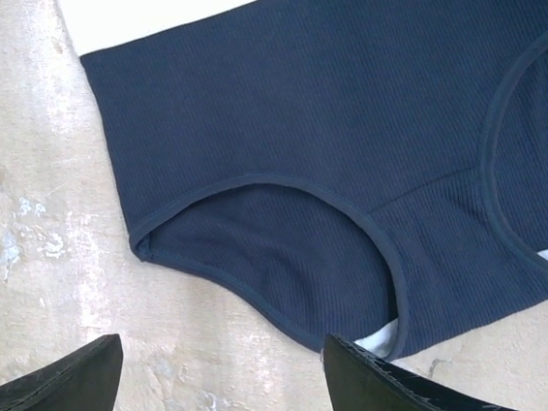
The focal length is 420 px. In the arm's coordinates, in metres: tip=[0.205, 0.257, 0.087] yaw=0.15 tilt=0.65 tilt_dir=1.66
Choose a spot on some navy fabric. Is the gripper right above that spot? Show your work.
Navy fabric: at (364, 145)
Going straight down, the gripper lands at: (215, 292)
Error right in the picture ~ 0.078 m
Error up in the picture ~ 0.077 m
Picture right, in the arm's axes = (cos(yaw), sin(yaw)) = (cos(0.15), sin(0.15)) = (0.989, 0.149)
Picture up, in the arm's axes = (-sin(yaw), cos(yaw)) = (-0.149, 0.989)
Move = error right * picture right + error up * picture up = 0.078 * (0.989, 0.149) + 0.077 * (-0.149, 0.989) = (0.066, 0.088) m
New position = tip + move = (0.205, 0.257) + (0.066, 0.088) = (0.271, 0.345) m
Length of the move = sqrt(0.066**2 + 0.088**2) = 0.110 m
Lined up (within 0.02 m)? 0.110 >= 0.02, so no
